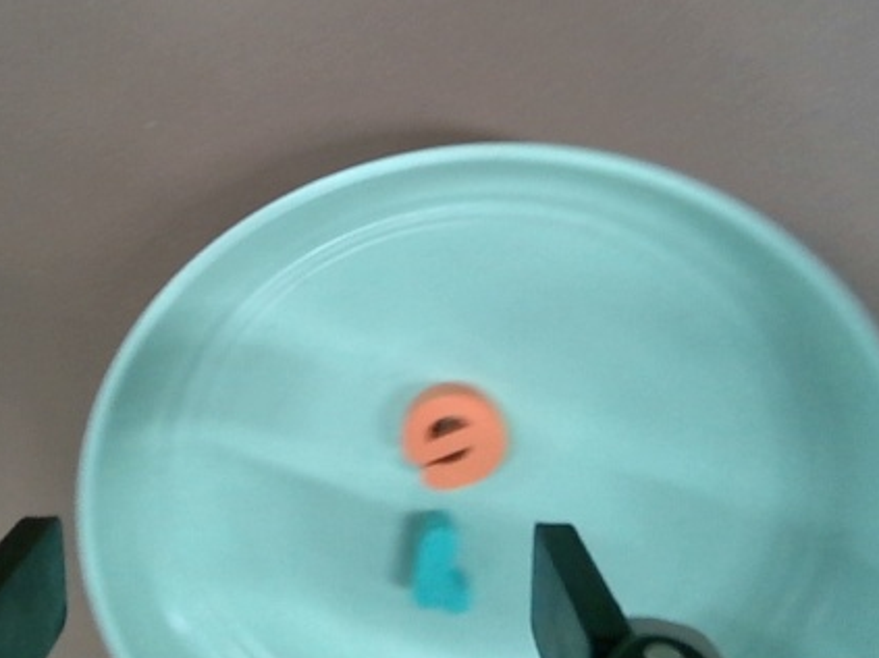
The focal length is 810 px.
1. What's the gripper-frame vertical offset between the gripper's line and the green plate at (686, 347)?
3.3cm up.
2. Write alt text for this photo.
An orange letter e and a small blue piece lie on a pale turquoise plate below a robot's gripper.
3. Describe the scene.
A round, pale turquoise plate sits on a plain brownish-grey surface. On it are an orange piece shaped like a lowercase letter e and a small blue piece. Dark gripper fingers show at the bottom of the slightly blurry view.
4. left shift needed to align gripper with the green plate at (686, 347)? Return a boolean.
False
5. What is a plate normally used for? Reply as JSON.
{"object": "plate", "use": "serving or holding food"}
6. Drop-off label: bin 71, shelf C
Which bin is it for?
Bin 71
